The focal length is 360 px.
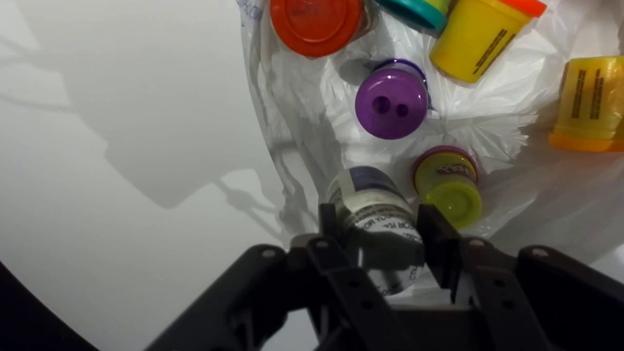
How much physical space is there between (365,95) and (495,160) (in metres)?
0.124

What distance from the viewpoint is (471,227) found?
25.8cm

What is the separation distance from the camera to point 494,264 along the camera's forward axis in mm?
113

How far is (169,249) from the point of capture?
0.404 meters

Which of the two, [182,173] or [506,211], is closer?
[506,211]

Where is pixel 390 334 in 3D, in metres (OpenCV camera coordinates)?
(0.016, 0.033, 0.076)

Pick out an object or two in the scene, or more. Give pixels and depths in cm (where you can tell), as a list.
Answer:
- yellow-green tub [446, 190]: 23.6 cm
- red-orange lid [524, 6]
- purple tub [390, 105]: 22.3 cm

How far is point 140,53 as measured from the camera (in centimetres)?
31.1

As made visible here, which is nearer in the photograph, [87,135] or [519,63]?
[519,63]

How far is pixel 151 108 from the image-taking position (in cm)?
33.2

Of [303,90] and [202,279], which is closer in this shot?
[303,90]

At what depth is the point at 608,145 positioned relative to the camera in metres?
0.216

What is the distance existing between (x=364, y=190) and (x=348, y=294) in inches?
3.33

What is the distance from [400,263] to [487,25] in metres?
0.150

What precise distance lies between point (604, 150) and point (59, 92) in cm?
44.5

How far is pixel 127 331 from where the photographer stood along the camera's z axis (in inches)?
19.27

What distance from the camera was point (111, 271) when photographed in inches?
17.34

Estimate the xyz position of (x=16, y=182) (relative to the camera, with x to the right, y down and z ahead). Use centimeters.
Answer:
(-33.9, 0.5, 40.8)
